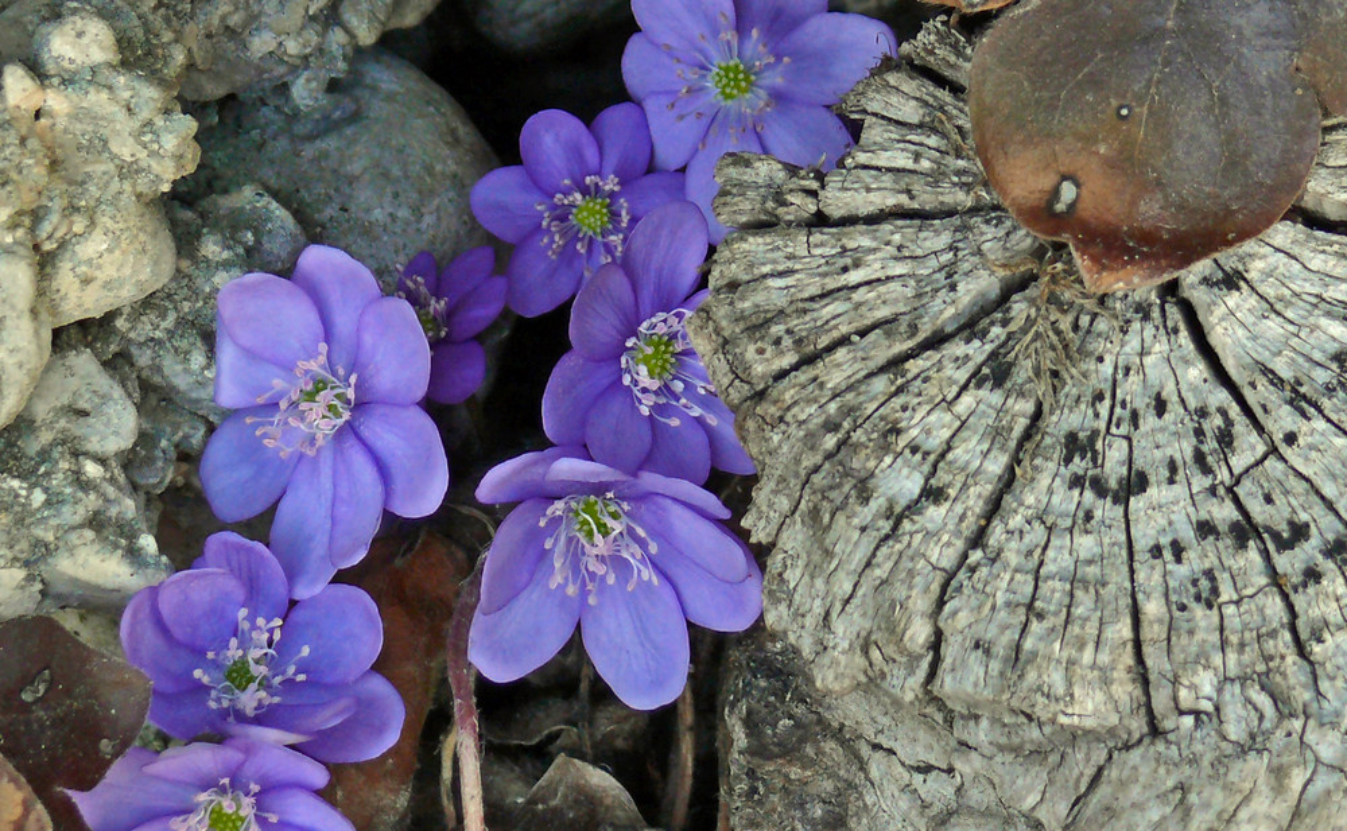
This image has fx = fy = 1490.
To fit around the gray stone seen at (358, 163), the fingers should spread 0.025 metres.
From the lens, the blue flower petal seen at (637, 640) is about 0.127 metres away.
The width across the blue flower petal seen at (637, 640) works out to 0.009 metres.
